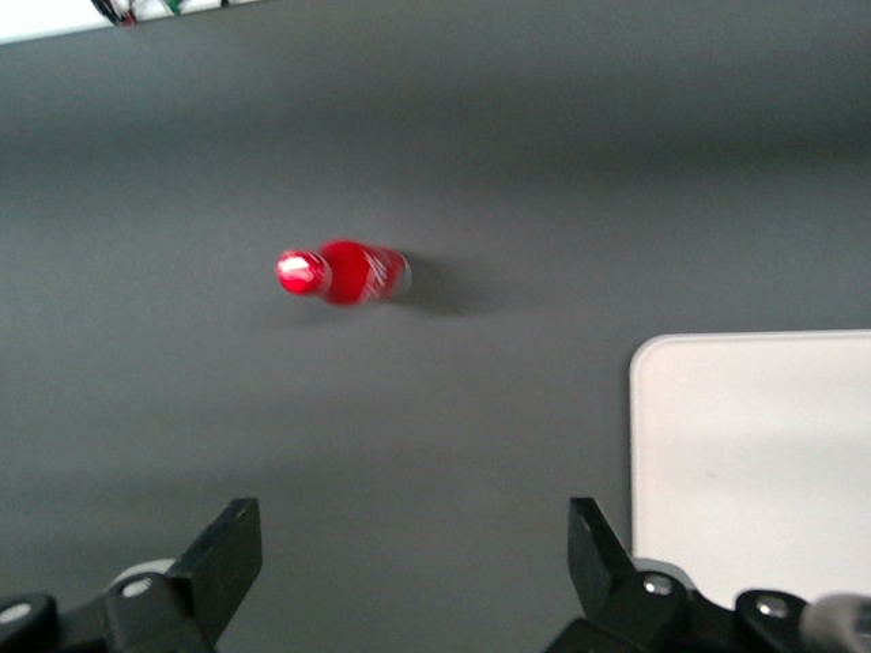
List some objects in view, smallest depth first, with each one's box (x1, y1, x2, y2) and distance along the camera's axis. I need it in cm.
- red bottle: [276, 241, 410, 306], 36.5 cm
- white tray: [630, 331, 871, 607], 46.1 cm

